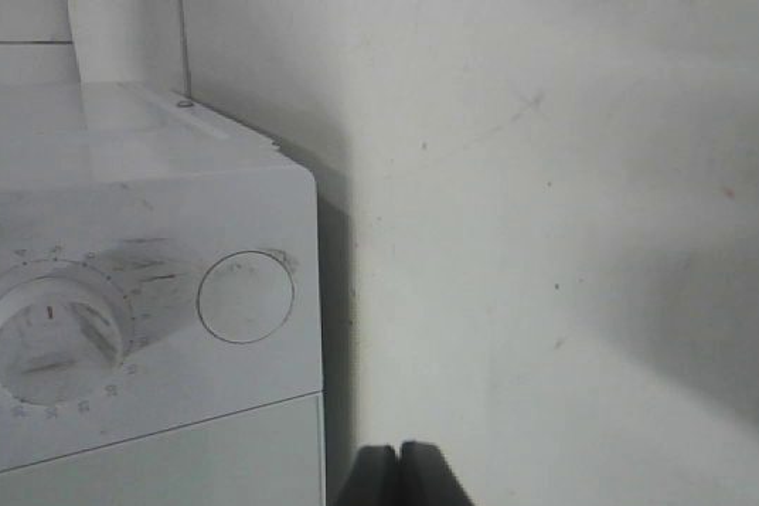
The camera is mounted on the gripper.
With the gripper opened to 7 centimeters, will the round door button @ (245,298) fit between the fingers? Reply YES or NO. YES.
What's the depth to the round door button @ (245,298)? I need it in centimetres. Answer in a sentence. The round door button @ (245,298) is at a depth of 25.4 centimeters.
